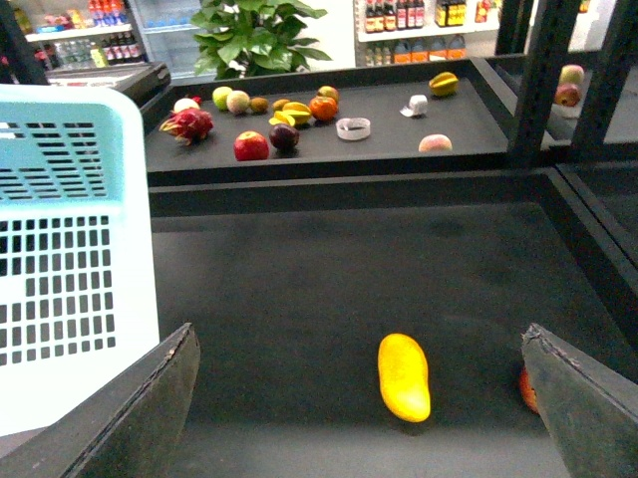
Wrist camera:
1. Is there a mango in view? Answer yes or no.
yes
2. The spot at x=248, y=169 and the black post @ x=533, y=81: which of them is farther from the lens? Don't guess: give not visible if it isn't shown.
The spot at x=248, y=169, by depth.
